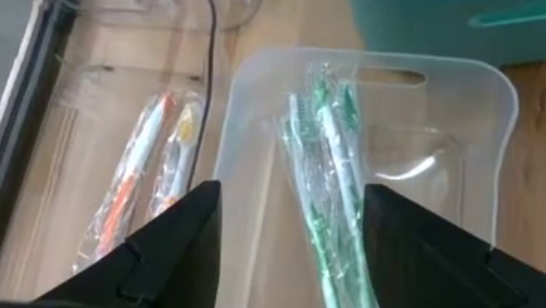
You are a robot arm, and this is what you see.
depth reading for the spot at x=525, y=211 = 29.5 centimeters
the spot at x=85, y=293–the spot at x=413, y=11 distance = 20.3 centimeters
the spot at x=212, y=33 depth estimate = 35.8 centimeters
est. distance the spot at x=81, y=213 to the spot at x=525, y=211 = 28.8 centimeters
estimated 3D distance, the spot at x=99, y=199 to the spot at x=212, y=33 = 14.6 centimeters
the spot at x=81, y=213 depth estimate = 33.5 centimeters
the spot at x=413, y=11 camera distance = 22.3 centimeters
sensor-to-spot at x=470, y=45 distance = 26.4 centimeters
